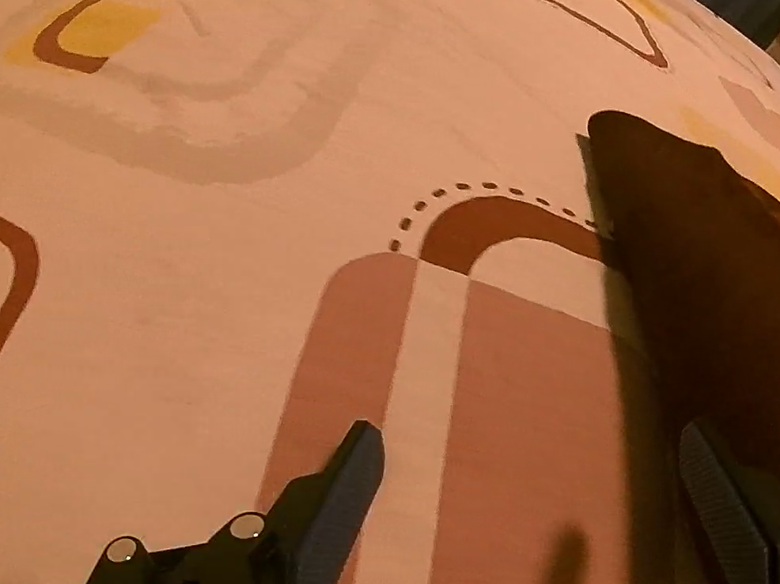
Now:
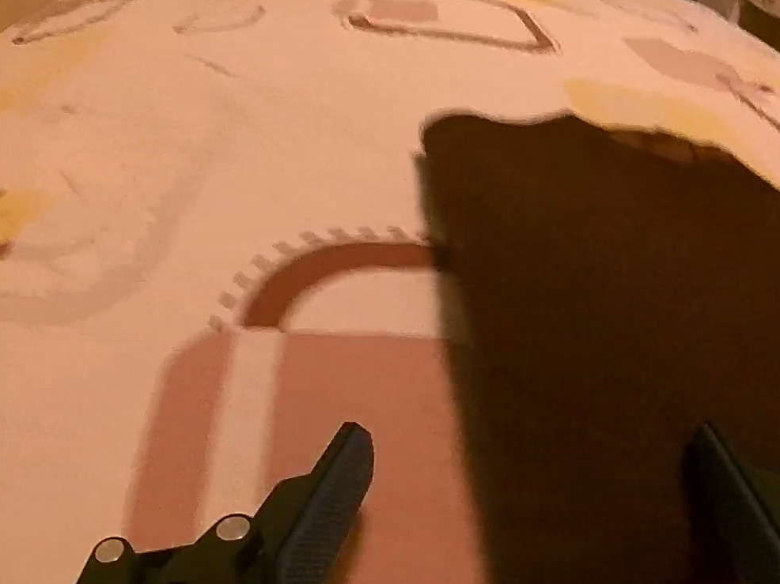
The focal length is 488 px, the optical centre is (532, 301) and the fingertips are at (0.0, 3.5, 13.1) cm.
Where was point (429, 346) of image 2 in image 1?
[599, 335]
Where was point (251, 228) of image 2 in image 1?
[424, 150]
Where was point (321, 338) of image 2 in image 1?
[503, 297]
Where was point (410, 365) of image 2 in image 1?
[582, 349]
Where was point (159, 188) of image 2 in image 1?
[308, 65]
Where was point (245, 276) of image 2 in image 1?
[423, 202]
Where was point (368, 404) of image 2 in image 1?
[545, 377]
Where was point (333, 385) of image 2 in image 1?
[513, 349]
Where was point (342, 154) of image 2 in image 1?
[509, 107]
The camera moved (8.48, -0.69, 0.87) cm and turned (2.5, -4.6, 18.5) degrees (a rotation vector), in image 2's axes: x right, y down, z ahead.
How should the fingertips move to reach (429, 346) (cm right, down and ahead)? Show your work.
Match in image 1: (599, 335)
Lens distortion: small
Without the rotation = (599, 335) rotated by (-2.5, 4.6, -18.5) degrees = (650, 327)
Shift in x = 650 - 429 = 221 px
Pixels from centre = 650 - 532 = 118 px
Depth = (focal length * move right - pixels from centre * move ahead) / shift = (488 * 8.48 - 118 * 0.87) / 221 = (4138.24 - 102.66) / 221 = 4035.58 / 221 = 18.3 cm
Right of the camera = (x - centre x) * depth / focal length = (429 - 532) * 18.3 / 488 = -3.9 cm
Down from the camera = (y - centre y) * depth / focal length = (346 - 301) * 18.3 / 488 = 1.7 cm
Offset = (right, down, depth) - fingertips = (-3.9, 1.7, 18.3) - (0.0, 3.5, 13.1) = (-3.9, -1.8, 5.2) cm
Between the fingers? no
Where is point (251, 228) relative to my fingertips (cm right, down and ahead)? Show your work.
Match in image 1: (424, 150)
Lens distortion: too large to triangulate
Depth ≈ 20.2 cm
Right of the camera ≈ -13.3 cm
Down from the camera ≈ -3.4 cm
Offset = (right, down, depth) - fingertips = (-13.3, -3.4, 20.2) - (0.0, 3.5, 13.1) = (-13.3, -6.9, 7.1) cm
Between the fingers? no
